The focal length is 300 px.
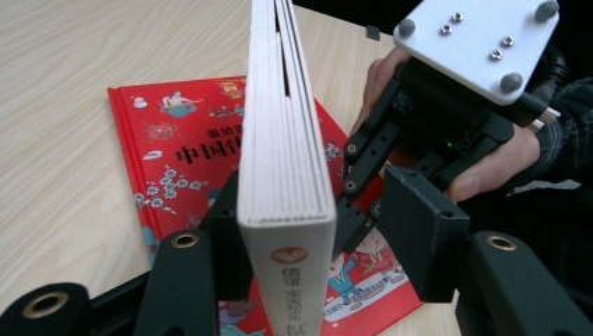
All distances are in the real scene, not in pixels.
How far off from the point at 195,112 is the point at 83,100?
91 mm

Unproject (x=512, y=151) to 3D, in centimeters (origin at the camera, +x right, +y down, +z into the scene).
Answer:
(11.7, -0.9, 16.3)

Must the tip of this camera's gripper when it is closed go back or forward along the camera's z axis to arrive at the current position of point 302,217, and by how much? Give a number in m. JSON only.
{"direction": "back", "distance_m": 0.063}

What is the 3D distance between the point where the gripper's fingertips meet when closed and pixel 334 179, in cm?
12.2

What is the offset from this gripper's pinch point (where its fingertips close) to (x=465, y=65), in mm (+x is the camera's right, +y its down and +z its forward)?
(57, -48, 5)

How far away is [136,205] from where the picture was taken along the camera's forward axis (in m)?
0.184

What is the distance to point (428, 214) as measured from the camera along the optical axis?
0.075 meters

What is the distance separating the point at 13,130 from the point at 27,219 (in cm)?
8.0

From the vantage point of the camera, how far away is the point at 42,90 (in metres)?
0.242

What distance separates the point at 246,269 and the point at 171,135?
0.581ft

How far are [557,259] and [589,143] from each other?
6.09 inches

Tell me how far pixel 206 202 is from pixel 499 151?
0.565 feet

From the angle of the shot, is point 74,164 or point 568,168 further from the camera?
point 568,168

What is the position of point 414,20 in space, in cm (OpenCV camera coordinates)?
(4.9, -6.2, 12.6)

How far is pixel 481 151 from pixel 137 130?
0.732ft

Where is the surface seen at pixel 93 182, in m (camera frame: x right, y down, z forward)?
(-0.133, 0.009, 0.198)

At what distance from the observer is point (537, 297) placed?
0.168 ft

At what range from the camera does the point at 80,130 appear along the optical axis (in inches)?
8.81

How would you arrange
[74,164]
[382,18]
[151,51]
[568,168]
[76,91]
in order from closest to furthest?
[74,164], [568,168], [76,91], [151,51], [382,18]

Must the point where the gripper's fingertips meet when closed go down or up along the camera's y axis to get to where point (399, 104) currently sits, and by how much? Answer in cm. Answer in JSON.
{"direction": "up", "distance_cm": 4.4}

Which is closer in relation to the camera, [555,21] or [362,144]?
[555,21]

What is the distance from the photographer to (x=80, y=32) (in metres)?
0.308

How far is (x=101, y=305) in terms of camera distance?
0.059 meters

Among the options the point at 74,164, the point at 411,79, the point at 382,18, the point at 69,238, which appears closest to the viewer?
the point at 411,79

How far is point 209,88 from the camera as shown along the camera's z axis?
274mm

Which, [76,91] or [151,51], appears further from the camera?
[151,51]

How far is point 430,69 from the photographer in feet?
0.471
